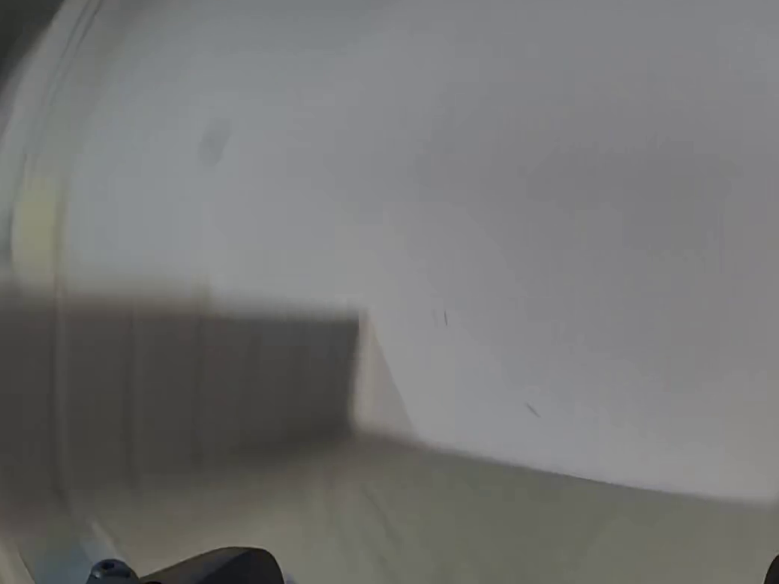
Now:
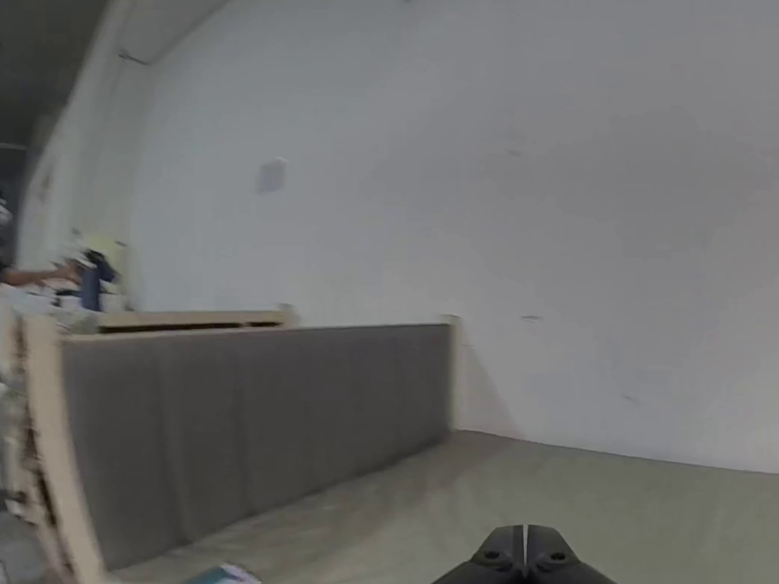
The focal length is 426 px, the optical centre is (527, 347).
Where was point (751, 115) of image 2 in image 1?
[681, 135]
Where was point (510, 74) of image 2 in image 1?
[448, 75]
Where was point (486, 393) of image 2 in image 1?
[389, 391]
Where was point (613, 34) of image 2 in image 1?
[555, 45]
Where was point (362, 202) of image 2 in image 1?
[288, 190]
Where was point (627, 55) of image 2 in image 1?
[565, 67]
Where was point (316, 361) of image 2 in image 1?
[210, 341]
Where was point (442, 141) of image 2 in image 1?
[372, 136]
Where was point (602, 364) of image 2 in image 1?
[505, 372]
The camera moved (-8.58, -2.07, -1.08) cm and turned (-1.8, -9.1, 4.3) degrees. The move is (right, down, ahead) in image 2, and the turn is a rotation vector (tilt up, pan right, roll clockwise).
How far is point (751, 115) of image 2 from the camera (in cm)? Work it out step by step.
In image 1: (681, 135)
Lens distortion: too large to triangulate
Depth ≈ 106.5 cm
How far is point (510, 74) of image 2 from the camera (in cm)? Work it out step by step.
In image 1: (448, 75)
Lens distortion: too large to triangulate
Depth ≈ 131.2 cm
